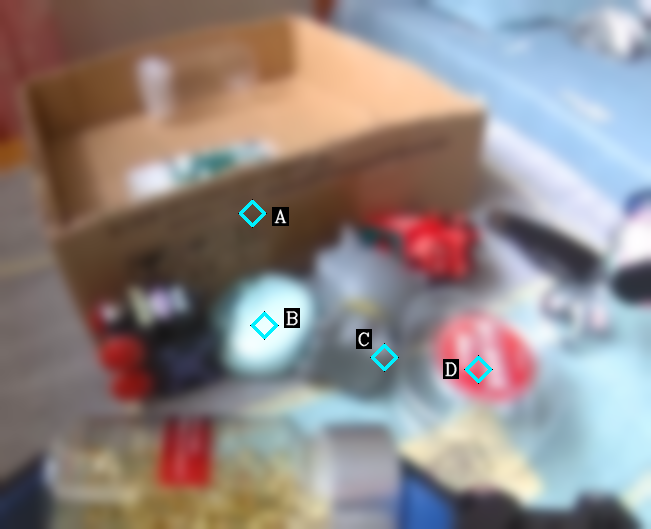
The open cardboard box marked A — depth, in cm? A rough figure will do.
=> 25 centimetres.
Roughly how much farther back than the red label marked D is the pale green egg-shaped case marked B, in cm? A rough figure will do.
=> 4 centimetres.
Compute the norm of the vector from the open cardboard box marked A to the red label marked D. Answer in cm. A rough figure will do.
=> 12 centimetres.
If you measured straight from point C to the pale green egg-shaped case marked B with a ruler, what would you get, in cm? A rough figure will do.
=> 6 centimetres.
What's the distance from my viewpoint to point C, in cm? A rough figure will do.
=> 21 centimetres.
